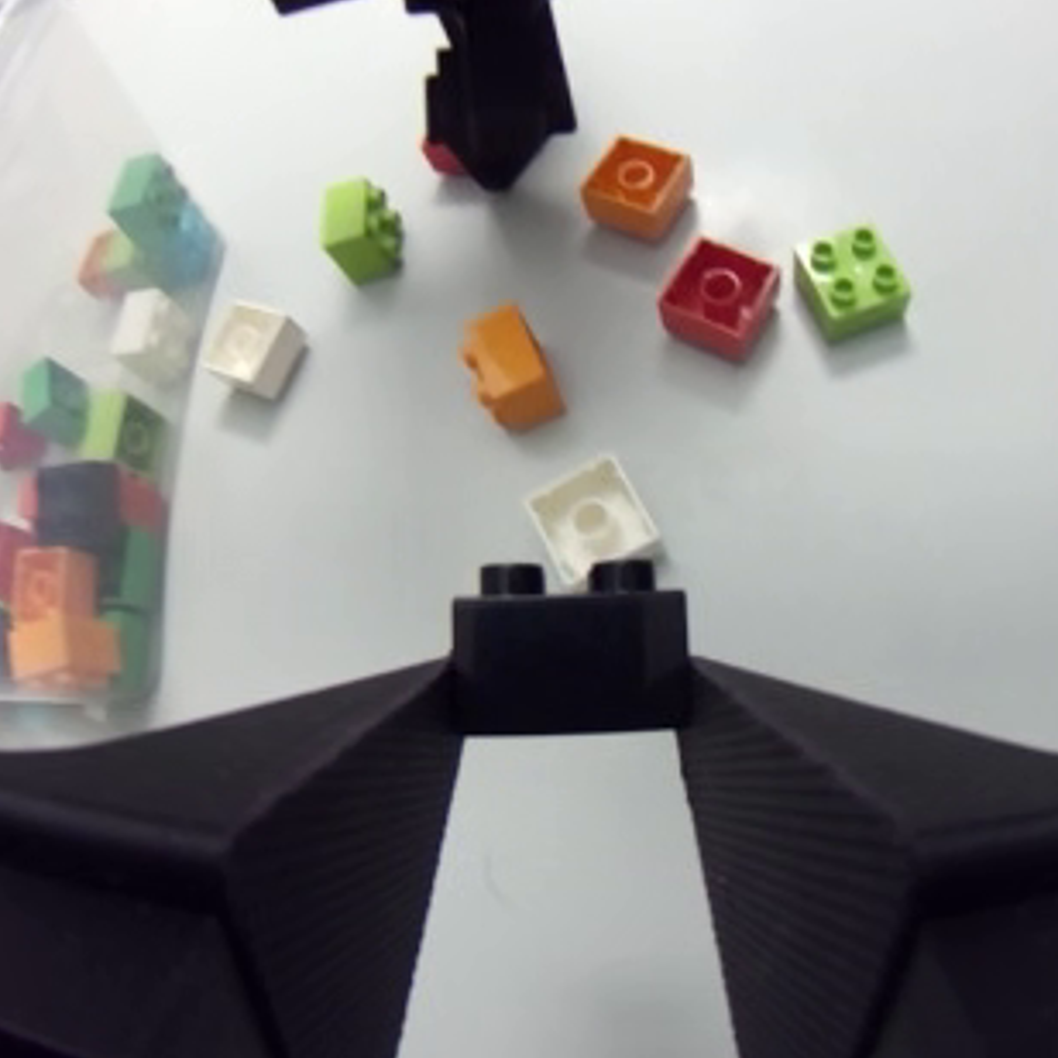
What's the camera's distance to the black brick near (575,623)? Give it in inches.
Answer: Depth: 4.0 in.
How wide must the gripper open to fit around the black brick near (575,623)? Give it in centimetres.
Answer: About 1.9 cm, judging by the image.
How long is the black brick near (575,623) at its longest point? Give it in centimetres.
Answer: It's 3.2 cm long.
